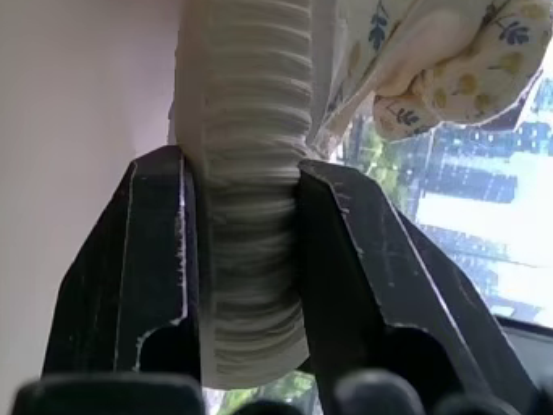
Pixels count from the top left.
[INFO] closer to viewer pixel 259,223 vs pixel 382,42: pixel 259,223
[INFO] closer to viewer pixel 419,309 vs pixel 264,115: pixel 419,309
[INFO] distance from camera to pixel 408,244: 7.8 centimetres
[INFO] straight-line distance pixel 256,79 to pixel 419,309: 4.1 centimetres
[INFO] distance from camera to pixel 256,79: 9.2 centimetres
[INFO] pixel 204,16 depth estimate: 9.4 centimetres
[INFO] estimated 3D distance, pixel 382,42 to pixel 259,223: 7.6 centimetres
